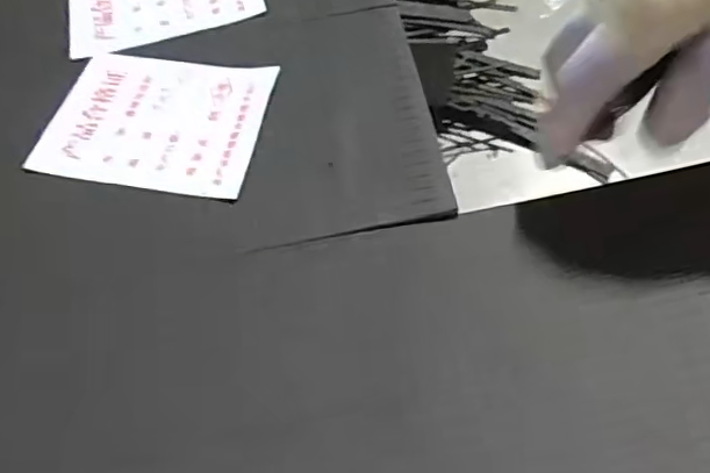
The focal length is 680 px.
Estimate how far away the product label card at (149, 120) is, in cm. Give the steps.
Edges: (22, 166), (278, 68)
True span ~ 13.5 cm
Span in the image = sqrt((278 - 22)**2 + (166 - 68)**2) = 274 px
Distance from the camera = focal length * true span / span in the image = 680 * 13.5 / 274 = 33.5 cm
